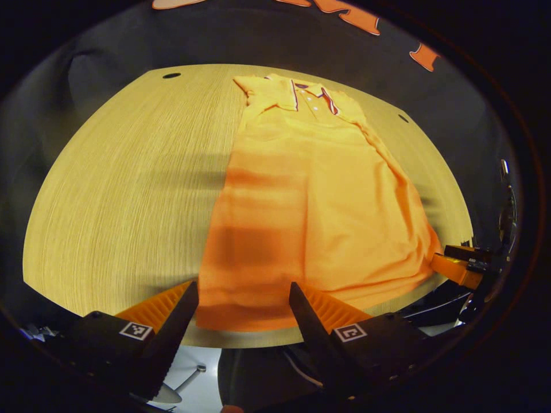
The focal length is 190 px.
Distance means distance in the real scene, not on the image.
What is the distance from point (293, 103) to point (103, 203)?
0.403 m

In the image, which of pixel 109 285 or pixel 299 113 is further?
pixel 299 113

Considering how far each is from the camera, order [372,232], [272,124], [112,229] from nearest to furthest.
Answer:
[112,229]
[372,232]
[272,124]

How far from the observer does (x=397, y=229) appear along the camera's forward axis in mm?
243

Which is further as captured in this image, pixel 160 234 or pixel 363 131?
pixel 363 131

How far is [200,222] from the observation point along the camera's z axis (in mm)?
184

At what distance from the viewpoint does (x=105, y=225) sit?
15.0 cm

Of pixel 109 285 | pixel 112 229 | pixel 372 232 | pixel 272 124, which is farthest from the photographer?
pixel 272 124

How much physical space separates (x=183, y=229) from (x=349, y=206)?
0.211 meters

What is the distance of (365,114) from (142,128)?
548 millimetres

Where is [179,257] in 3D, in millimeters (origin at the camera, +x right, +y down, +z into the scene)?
(-96, 60, 162)

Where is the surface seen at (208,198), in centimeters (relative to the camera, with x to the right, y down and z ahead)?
(-7.6, -1.1, 19.9)

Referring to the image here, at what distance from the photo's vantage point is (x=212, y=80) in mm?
358

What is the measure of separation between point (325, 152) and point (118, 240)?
32.0cm

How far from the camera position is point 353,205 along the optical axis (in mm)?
242

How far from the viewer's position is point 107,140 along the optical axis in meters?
0.204

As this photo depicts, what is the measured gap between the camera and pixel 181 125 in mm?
243

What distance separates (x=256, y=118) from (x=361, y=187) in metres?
0.216

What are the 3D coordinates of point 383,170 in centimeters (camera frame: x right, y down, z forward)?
(20.2, -7.4, 29.2)

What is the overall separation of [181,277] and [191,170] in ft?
0.480

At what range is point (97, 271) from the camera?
0.403ft

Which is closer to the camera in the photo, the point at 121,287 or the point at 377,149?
the point at 121,287

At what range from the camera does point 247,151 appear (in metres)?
0.243
